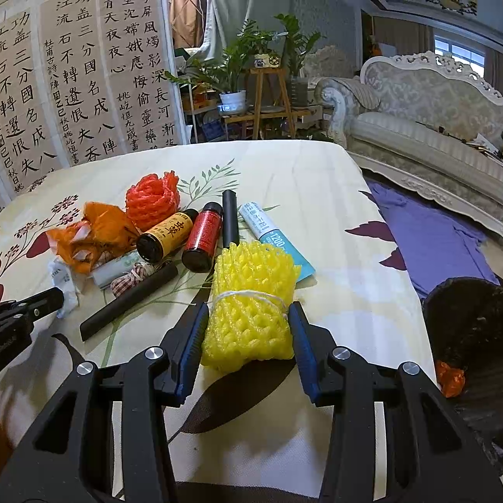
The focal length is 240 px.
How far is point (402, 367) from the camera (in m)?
0.064
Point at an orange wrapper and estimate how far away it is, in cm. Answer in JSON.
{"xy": [152, 199], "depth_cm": 18.7}
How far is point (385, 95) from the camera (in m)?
1.488
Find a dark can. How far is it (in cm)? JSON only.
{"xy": [197, 255], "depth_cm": 16.8}
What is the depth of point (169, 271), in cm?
17.1
